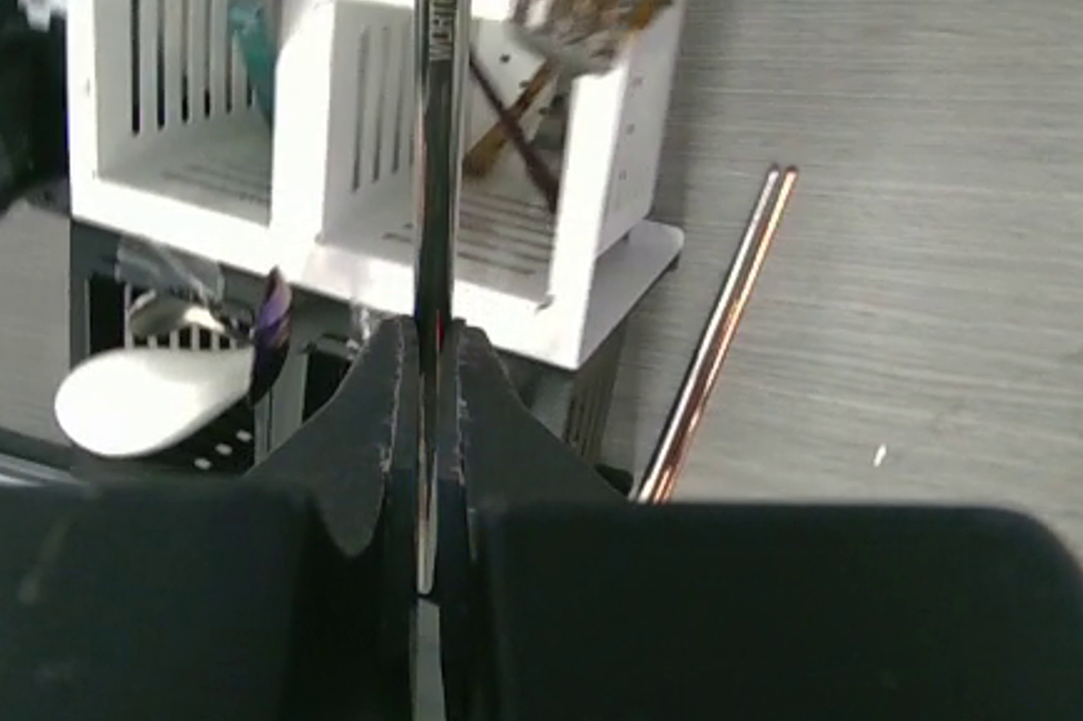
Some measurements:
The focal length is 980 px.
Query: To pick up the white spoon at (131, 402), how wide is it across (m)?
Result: 0.037 m
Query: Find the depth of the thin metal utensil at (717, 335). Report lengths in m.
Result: 0.382 m
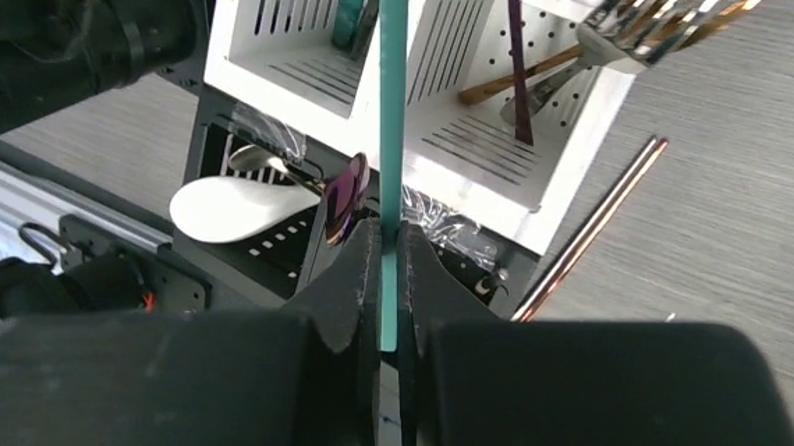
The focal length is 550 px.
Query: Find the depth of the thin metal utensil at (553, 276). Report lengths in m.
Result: 0.359 m
